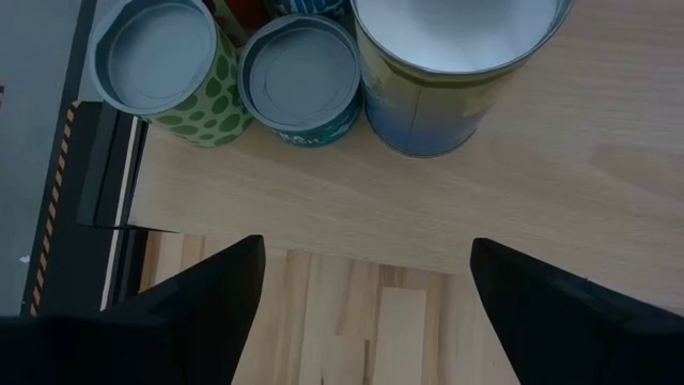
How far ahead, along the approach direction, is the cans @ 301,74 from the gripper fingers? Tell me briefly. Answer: 3.8 in.
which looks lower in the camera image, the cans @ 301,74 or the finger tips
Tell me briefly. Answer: In the camera image, the finger tips appear lower than the cans @ 301,74.
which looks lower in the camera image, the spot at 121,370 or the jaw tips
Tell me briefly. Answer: In the camera image, the spot at 121,370 appears lower than the jaw tips.
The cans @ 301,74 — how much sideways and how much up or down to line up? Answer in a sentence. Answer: Move 1.3 in to the left and 2.1 in up.
